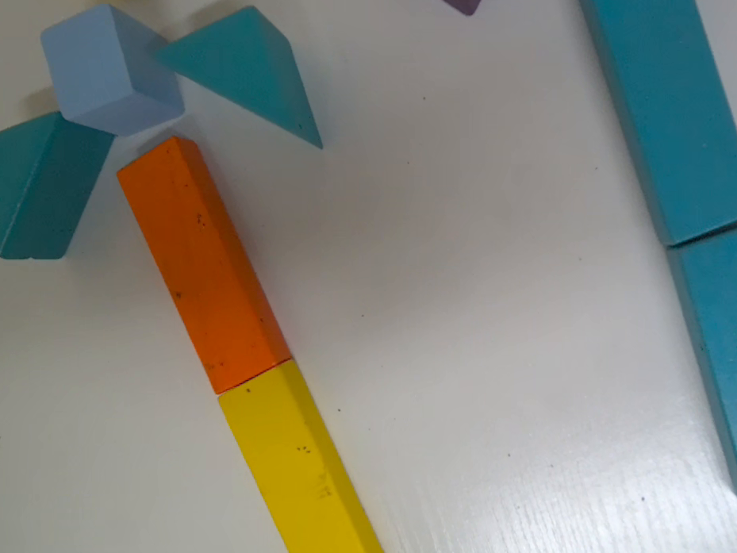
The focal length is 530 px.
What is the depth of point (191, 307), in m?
0.204
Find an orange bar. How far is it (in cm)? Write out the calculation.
Position in the image: (167, 182)
Endpoints: (152, 149), (254, 376)
Apparent size = sqrt((254 - 152)^2 + (376 - 149)^2) = 249 px
Actual size ≈ 8.8 cm
Depth = focal length * actual size / apparent size = 530 * 8.8 / 249 = 18.7 cm
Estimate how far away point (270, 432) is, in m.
0.204
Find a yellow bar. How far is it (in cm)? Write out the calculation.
Position in the image: (273, 417)
Endpoints: (267, 506), (344, 471)
Apparent size = sqrt((344 - 267)^2 + (506 - 471)^2) = 85 px
Actual size ≈ 3.3 cm
Depth = focal length * actual size / apparent size = 530 * 3.3 / 85 = 20.6 cm
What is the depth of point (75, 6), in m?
0.214
